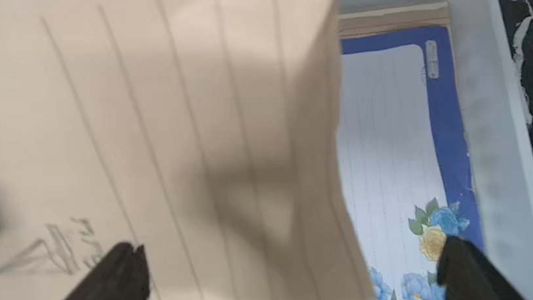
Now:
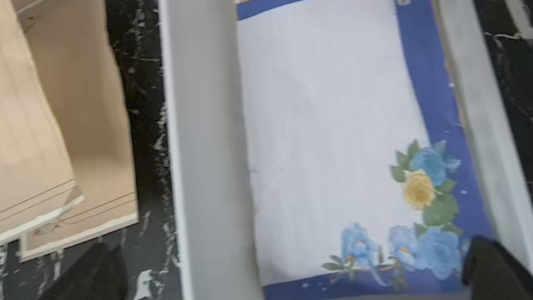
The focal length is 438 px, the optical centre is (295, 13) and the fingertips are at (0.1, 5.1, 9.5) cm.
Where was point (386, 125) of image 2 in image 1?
[408, 182]
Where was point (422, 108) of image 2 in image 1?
[442, 171]
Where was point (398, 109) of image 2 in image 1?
[421, 169]
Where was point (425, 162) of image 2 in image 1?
[441, 219]
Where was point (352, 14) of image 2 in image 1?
[384, 76]
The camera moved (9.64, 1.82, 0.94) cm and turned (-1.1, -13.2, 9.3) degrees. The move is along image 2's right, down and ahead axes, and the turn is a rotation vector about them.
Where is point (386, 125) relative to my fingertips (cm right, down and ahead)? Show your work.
Match in image 1: (408, 182)
Lens distortion: small
Corrected for the turn = (408, 182) rotated by (1.1, 13.2, -9.3) degrees = (552, 158)
Shift in x = 552 - 386 = 166 px
Pixels from centre = 552 - 295 = 257 px
Depth = (focal length * move right - pixels from centre * move ahead) / shift = (438 * 9.64 - 257 * 0.94) / 166 = (4222.32 - 241.58) / 166 = 3980.74 / 166 = 24.0 cm
Right of the camera ~ 5.0 cm
Down from the camera ~ 5.7 cm
Offset = (right, down, depth) - fingertips = (5.0, 5.7, 24.0) - (0.1, 5.1, 9.5) = (4.9, 0.6, 14.5) cm
Between the fingers? no
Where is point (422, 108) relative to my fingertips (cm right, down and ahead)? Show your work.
Match in image 1: (442, 171)
Lens distortion: small
Corrected for the turn = (442, 171) rotated by (1.1, 13.2, -9.3) degrees = (591, 143)
Shift in x = 591 - 422 = 169 px
Pixels from centre = 591 - 295 = 296 px
Depth = (focal length * move right - pixels from centre * move ahead) / shift = (438 * 9.64 - 296 * 0.94) / 169 = (4222.32 - 278.24) / 169 = 3944.08 / 169 = 23.3 cm
Right of the camera ~ 6.7 cm
Down from the camera ~ 4.7 cm
Offset = (right, down, depth) - fingertips = (6.7, 4.7, 23.3) - (0.1, 5.1, 9.5) = (6.6, -0.4, 13.8) cm
Between the fingers? no
